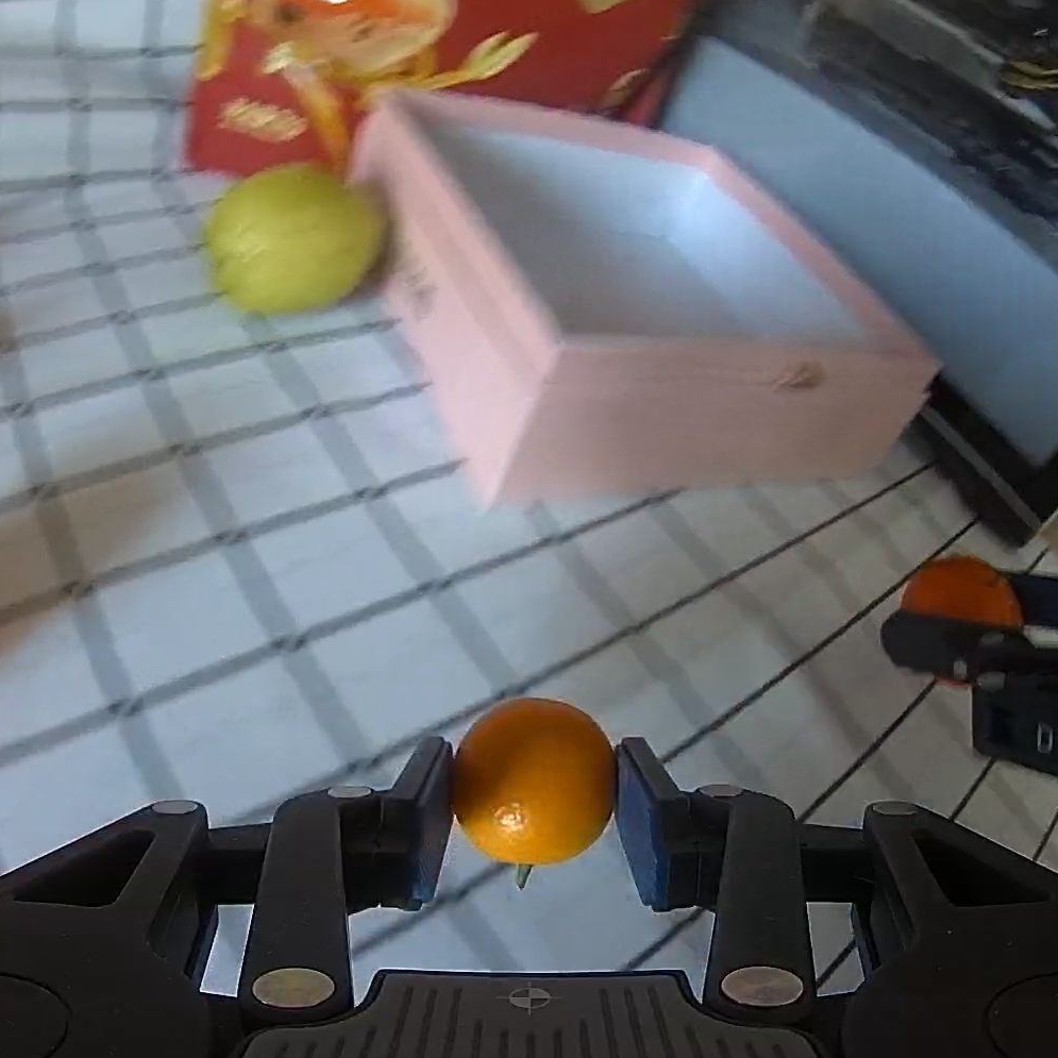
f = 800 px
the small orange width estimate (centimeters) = 3.0
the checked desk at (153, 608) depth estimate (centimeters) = 19.6
